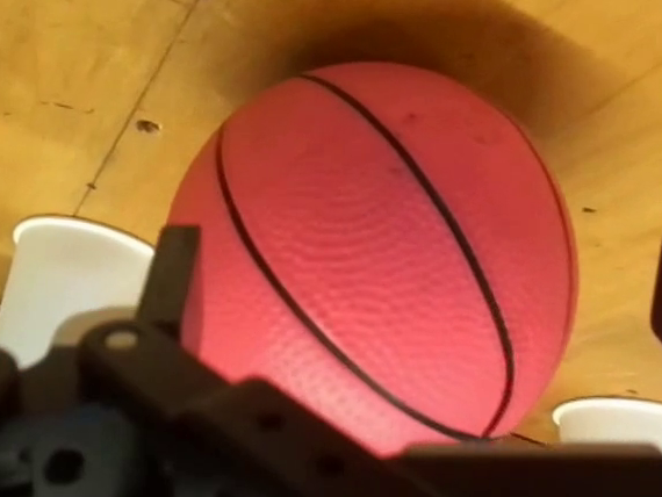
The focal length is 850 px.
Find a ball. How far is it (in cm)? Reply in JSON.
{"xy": [385, 228], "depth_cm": 19.6}
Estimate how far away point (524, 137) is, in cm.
22.4
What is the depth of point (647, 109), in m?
0.255
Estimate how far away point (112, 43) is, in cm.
28.6
